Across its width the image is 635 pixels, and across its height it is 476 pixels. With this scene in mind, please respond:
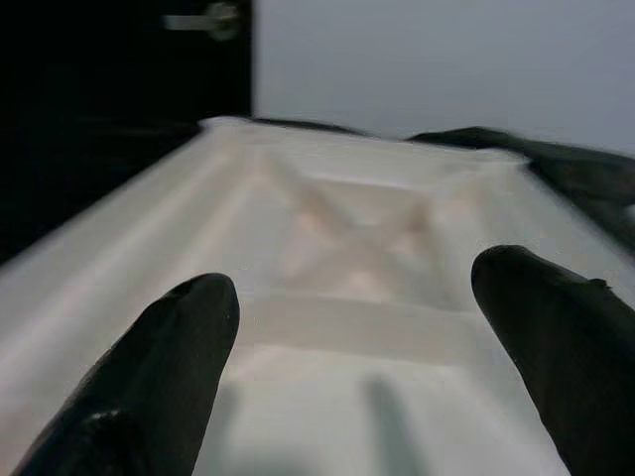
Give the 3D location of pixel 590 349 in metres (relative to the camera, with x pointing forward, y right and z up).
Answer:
(0.064, 0.043, -0.018)

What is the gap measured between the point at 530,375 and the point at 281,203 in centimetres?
24.0

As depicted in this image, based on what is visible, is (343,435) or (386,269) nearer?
(343,435)

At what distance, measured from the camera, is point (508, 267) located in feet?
0.30

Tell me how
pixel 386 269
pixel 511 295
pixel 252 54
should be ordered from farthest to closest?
pixel 252 54
pixel 386 269
pixel 511 295

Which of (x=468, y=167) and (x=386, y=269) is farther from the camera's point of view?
(x=468, y=167)

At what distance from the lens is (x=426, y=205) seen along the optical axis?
0.32 metres

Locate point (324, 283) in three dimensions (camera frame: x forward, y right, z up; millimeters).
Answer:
(223, 1, -26)

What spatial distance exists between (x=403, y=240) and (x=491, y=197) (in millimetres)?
119

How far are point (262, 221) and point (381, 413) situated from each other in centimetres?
15.8

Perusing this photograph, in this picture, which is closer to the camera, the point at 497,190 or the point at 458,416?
the point at 458,416

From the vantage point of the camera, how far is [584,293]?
2.79 inches

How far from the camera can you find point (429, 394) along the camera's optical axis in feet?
0.55

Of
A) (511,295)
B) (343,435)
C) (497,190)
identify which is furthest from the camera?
(497,190)

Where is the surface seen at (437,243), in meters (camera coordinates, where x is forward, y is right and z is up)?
(0.276, 0.079, -0.004)

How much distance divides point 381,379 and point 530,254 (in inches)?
3.97

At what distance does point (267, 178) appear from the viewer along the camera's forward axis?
334 millimetres

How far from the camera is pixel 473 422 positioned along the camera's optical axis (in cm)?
15.6

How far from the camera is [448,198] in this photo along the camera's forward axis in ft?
1.10

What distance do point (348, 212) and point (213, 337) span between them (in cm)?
21.8

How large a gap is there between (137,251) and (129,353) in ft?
0.53

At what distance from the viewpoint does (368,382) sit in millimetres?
169

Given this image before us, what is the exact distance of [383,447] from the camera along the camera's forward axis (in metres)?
0.14
